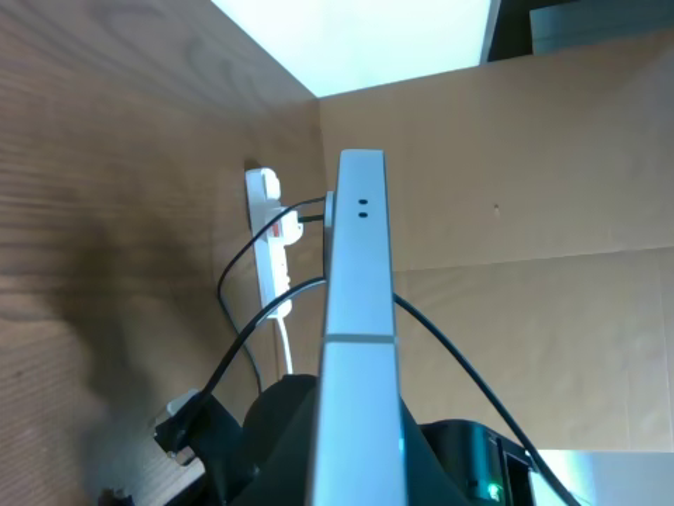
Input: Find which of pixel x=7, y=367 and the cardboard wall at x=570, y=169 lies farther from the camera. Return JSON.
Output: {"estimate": "cardboard wall at x=570, y=169"}
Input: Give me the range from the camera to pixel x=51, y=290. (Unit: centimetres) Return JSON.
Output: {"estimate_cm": 30.6}
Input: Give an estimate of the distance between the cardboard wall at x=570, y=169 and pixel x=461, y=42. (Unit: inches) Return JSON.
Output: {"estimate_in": 12.9}
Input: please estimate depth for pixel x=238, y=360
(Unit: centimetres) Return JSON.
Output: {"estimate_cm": 55.1}
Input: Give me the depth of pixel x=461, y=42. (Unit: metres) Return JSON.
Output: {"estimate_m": 0.811}
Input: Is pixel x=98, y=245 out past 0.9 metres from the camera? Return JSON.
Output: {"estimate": false}
